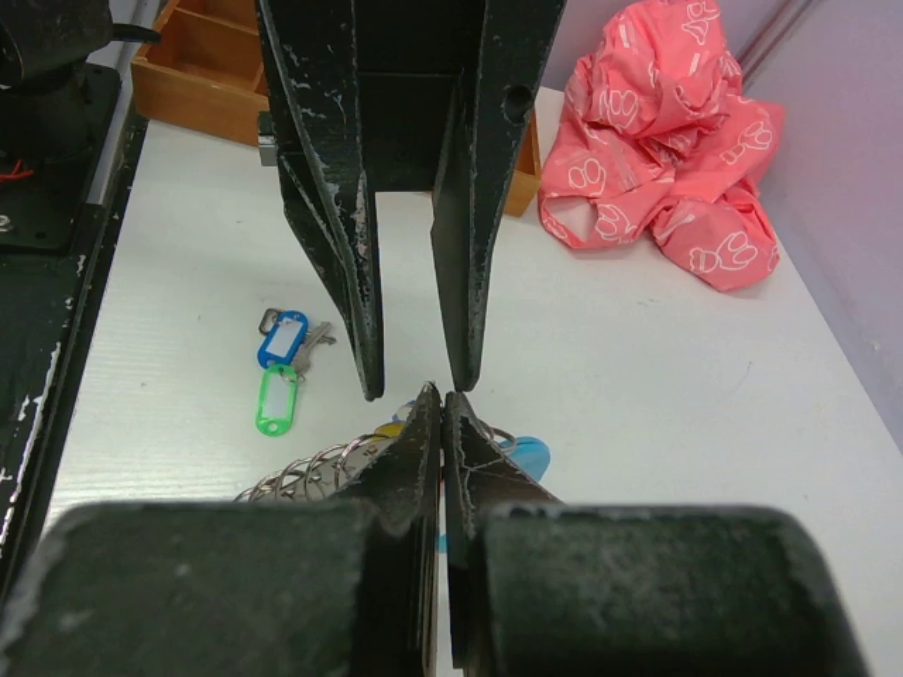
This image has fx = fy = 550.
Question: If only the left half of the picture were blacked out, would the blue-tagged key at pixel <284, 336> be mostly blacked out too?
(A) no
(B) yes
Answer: (B) yes

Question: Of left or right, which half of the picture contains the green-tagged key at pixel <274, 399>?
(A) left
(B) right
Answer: (A) left

